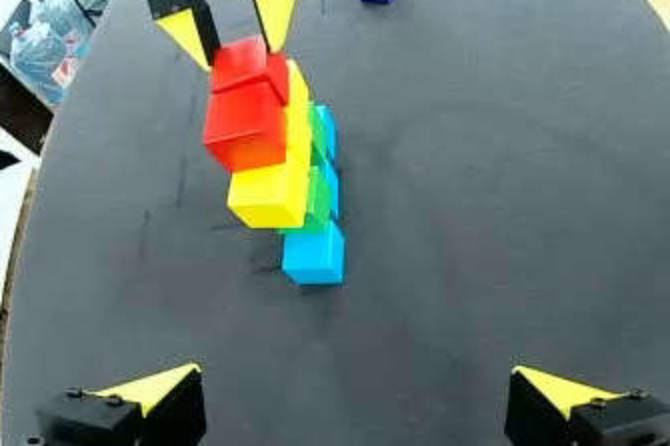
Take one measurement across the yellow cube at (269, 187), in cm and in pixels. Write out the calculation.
True size ≈ 3.8 cm
Opposite edges: (231, 187), (307, 187)
Size in pixels = 307 − 231 = 76 px
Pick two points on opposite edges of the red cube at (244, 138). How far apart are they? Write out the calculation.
True size ≈ 3.9 cm
Opposite edges: (244, 87), (244, 169)
Size in pixels = 169 − 87 = 82 px
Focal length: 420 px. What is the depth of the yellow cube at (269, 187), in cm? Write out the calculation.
Depth = focal length × true size ÷ size in pixels = 420 × 3.8 ÷ 76 = 21.0 cm
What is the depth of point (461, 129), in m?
0.293
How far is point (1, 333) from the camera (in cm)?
82.0
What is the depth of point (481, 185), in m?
0.272
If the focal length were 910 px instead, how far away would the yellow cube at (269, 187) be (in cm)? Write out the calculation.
Depth = focal length × true size ÷ size in pixels = 910 × 3.8 ÷ 76 = 45.5 cm
